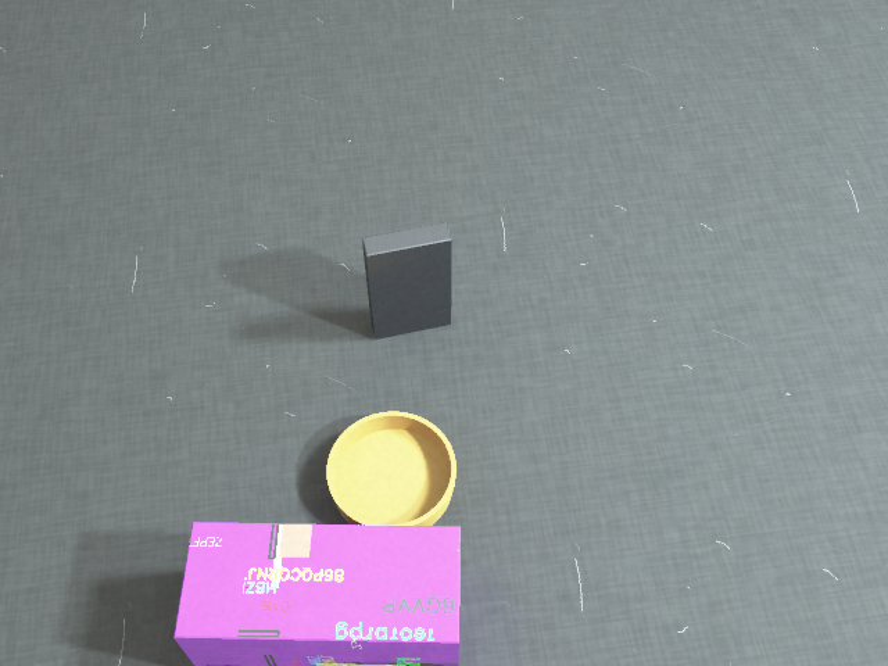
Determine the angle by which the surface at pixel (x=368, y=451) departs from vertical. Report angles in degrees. 90
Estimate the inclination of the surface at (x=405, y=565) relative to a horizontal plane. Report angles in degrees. 0
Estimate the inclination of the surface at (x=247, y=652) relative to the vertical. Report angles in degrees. 0
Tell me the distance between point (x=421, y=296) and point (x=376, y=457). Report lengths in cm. 11.2
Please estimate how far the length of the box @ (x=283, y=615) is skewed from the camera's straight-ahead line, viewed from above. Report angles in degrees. 89
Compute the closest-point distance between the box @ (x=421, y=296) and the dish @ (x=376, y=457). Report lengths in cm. 6.9
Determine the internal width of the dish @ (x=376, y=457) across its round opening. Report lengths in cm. 7.5
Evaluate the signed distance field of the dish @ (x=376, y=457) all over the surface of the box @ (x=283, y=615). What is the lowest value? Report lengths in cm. 1.8
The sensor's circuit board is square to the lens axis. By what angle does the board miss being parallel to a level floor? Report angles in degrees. 33
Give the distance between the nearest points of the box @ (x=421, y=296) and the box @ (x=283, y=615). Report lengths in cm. 16.7
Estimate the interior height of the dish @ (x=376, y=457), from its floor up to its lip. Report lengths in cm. 1.6
